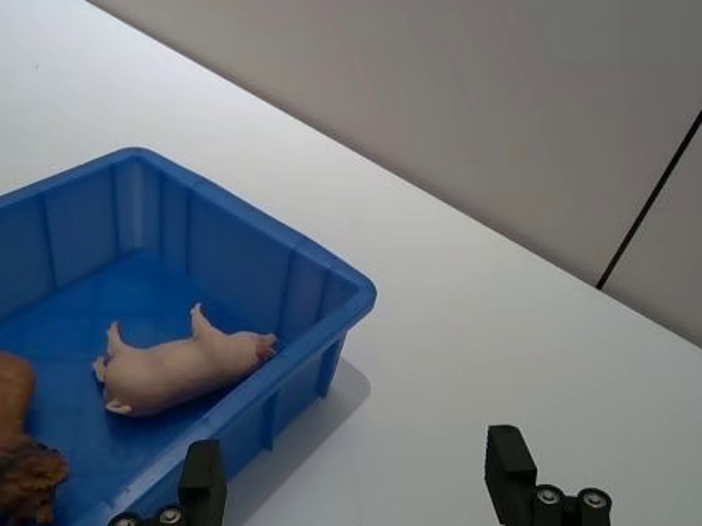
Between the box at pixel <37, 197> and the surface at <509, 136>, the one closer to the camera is the box at pixel <37, 197>.
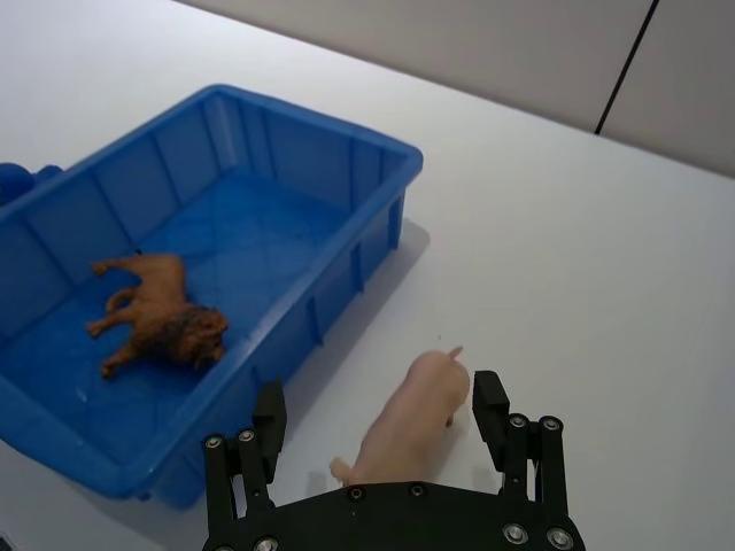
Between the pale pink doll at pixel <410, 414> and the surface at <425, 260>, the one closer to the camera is the pale pink doll at pixel <410, 414>.
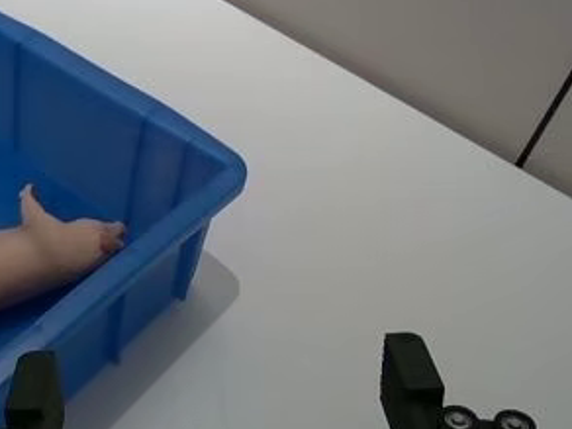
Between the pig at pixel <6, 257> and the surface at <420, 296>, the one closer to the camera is the pig at pixel <6, 257>.
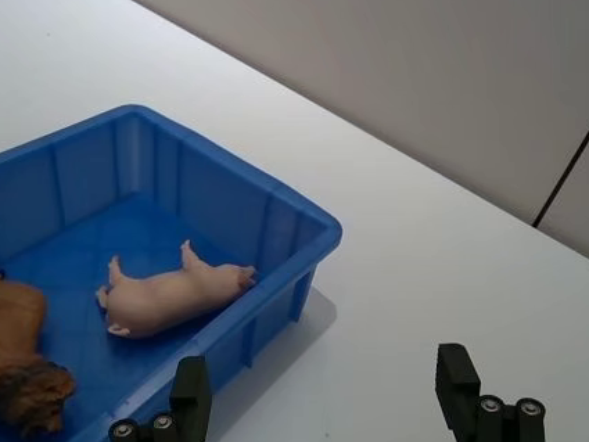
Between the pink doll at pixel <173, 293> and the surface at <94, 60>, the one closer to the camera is the pink doll at pixel <173, 293>.
